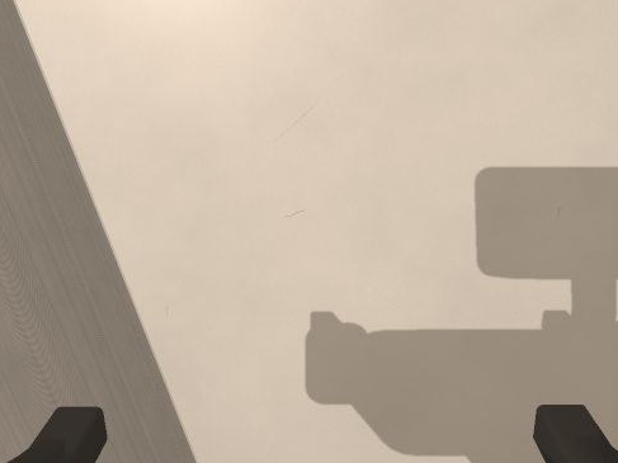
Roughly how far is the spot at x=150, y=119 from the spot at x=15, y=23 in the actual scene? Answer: Measured in 3D, the distance from the spot at x=150, y=119 to the spot at x=15, y=23 is 0.811m.
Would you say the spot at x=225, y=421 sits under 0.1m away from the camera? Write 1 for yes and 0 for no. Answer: 0
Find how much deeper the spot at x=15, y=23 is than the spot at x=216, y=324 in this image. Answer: The additional distance from the camera to the spot at x=15, y=23, beyond the spot at x=216, y=324, is 0.621m.
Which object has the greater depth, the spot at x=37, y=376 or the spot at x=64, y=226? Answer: Between the spot at x=37, y=376 and the spot at x=64, y=226, the one lying at greater depth is the spot at x=64, y=226.
